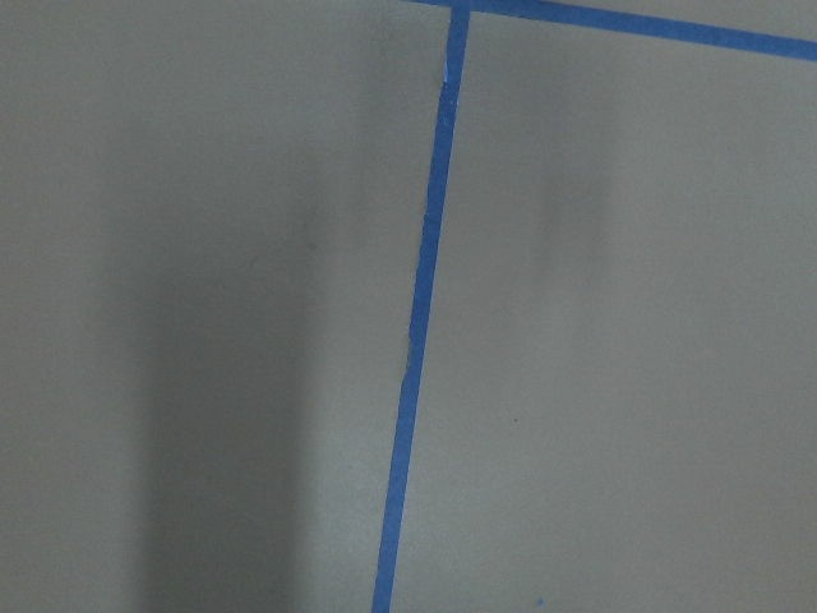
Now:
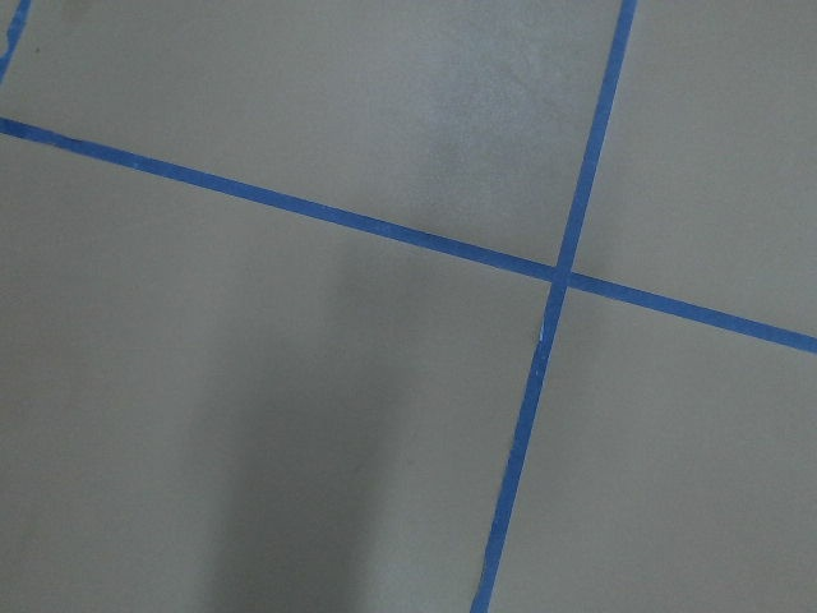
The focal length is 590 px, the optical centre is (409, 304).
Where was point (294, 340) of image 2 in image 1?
[151, 122]
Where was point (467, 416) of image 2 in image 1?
[370, 185]
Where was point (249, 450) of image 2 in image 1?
[125, 257]
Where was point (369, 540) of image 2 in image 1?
[279, 336]
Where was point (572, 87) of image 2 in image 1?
out of view
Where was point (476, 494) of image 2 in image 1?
[392, 270]
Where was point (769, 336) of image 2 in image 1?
[715, 41]
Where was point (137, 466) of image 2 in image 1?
[2, 294]
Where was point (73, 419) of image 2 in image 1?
out of view
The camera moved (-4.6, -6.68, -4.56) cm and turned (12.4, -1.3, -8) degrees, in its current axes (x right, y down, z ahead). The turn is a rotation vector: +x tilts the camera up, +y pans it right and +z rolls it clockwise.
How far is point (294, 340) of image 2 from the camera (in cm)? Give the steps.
Same point in image 1: (151, 122)
Lens distortion: small
Without the rotation = (151, 122) rotated by (-12.4, 1.3, 8) degrees = (196, 225)
Disparity in y = 225 - 340 = -115 px
Pixels from centre = 225 - 304 = -79 px
Depth = (focal length * move down - pixels from centre * move ahead) / disparity = (590 * (-6.68) - (-79) * (-4.56)) / (-115) = (-3941.2 - 360.24) / (-115) = -4301.44 / (-115) = 37.4 cm
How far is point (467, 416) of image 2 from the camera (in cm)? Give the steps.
Same point in image 1: (370, 185)
Lens distortion: small
Without the rotation = (370, 185) rotated by (-12.4, 1.3, 8) degrees = (392, 311)
Disparity in y = 311 - 416 = -105 px
Pixels from centre = 311 - 304 = 7 px
Depth = (focal length * move down - pixels from centre * move ahead) / disparity = (590 * (-6.68) - 7 * (-4.56)) / (-105) = (-3941.2 - (-31.92)) / (-105) = -3909.28 / (-105) = 37.2 cm
